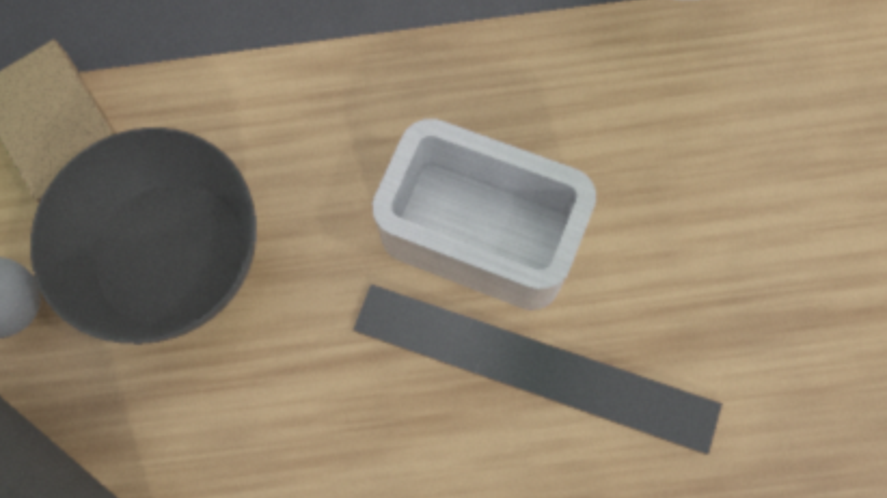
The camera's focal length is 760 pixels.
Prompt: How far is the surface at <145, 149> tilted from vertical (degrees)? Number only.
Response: 19

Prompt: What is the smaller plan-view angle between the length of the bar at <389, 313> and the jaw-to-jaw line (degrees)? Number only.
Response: 20

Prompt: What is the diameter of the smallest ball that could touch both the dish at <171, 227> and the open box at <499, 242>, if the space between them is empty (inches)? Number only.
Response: 2.1

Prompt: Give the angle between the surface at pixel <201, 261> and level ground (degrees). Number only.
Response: 0

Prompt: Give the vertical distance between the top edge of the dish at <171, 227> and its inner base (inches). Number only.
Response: 1.4

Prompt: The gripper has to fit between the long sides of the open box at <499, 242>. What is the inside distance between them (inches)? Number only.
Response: 1.7

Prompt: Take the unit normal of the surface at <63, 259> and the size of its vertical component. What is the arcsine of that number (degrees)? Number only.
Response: 23

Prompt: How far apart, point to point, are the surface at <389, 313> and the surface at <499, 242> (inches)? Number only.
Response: 2.5

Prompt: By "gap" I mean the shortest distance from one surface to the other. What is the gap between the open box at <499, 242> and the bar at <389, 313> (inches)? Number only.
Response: 0.5

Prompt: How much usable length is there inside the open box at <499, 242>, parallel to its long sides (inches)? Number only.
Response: 3.0

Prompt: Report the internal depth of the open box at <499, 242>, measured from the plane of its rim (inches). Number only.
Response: 1.3

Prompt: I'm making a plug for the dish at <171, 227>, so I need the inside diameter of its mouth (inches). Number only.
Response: 4.0

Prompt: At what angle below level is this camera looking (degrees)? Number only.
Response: 72

